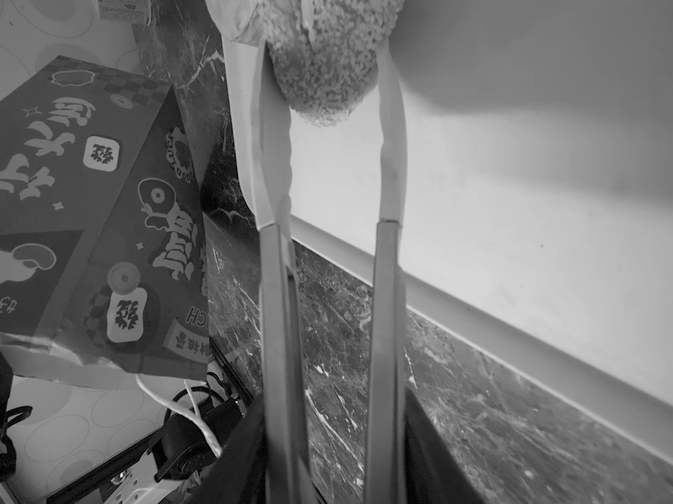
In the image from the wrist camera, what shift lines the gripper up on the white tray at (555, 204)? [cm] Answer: Right 8.6 cm, up 4.7 cm
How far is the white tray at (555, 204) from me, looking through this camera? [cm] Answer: 11.4 cm
